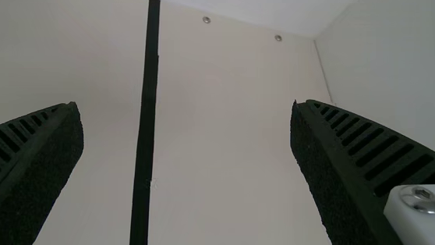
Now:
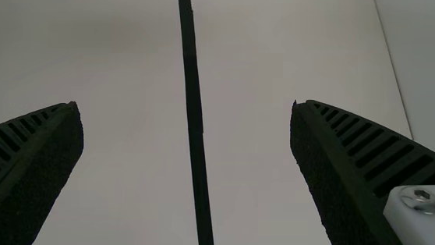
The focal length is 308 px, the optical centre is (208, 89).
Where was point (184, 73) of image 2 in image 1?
[140, 114]
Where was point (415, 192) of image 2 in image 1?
on the gripper
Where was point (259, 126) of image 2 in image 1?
[213, 182]
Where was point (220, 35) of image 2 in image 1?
[183, 84]
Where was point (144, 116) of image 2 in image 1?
[86, 153]
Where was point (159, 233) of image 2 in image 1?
out of view
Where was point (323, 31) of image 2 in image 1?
[281, 99]
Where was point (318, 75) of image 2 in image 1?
[276, 139]
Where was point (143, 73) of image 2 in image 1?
[95, 106]
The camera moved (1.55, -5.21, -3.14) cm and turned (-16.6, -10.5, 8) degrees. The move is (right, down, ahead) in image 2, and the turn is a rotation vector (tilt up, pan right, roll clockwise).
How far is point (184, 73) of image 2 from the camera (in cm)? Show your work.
In image 1: (140, 114)
Lens distortion: small
With the camera's turn undone = (140, 114) rotated by (16.6, 10.5, -8) degrees = (195, 30)
Disparity in y = 30 - 73 = -43 px
Pixels from centre = 30 - 89 = -59 px
Depth = (focal length · move down - pixels from centre · move ahead) / disparity = (308 · (-5.21) - (-59) · (-3.14)) / (-43) = (-1604.68 - 185.26) / (-43) = -1789.94 / (-43) = 41.6 cm
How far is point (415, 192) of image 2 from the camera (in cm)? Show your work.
In image 1: it moves with the camera, so can't triangulate
Depth ≈ 6.2 cm
